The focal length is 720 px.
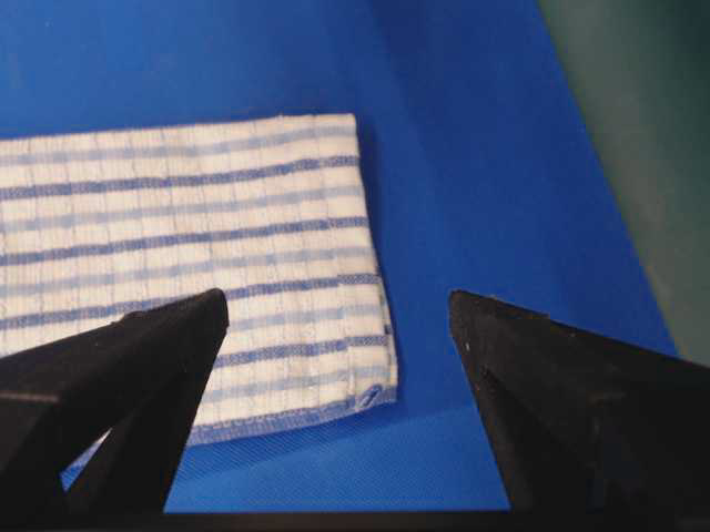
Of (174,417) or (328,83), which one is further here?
(328,83)

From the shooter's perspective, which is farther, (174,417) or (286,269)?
(286,269)

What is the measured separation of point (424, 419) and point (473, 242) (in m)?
0.087

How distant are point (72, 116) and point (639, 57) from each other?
29.0 centimetres

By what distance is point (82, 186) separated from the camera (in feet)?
1.009

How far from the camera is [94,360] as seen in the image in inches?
3.78

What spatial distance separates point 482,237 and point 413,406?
88 millimetres

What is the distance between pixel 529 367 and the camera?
0.359 feet

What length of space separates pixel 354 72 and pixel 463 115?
0.192ft

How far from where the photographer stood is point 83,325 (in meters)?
0.288

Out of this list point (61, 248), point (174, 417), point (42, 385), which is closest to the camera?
point (42, 385)

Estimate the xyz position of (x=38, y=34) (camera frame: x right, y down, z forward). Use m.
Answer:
(-0.145, -0.112, 0.335)

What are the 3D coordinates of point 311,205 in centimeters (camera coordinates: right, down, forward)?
(-1.7, -3.1, 32.0)

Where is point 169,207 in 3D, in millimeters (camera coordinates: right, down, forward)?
(-78, -30, 311)

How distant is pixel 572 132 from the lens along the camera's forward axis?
14.59 inches

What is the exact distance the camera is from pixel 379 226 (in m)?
0.329

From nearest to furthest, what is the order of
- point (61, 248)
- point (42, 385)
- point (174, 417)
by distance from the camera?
point (42, 385) < point (174, 417) < point (61, 248)

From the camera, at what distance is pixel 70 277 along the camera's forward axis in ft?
0.964

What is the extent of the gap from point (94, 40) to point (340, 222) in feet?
0.481

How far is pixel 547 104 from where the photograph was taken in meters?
0.374

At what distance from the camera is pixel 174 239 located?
0.307m

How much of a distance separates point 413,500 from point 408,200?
13.5 cm
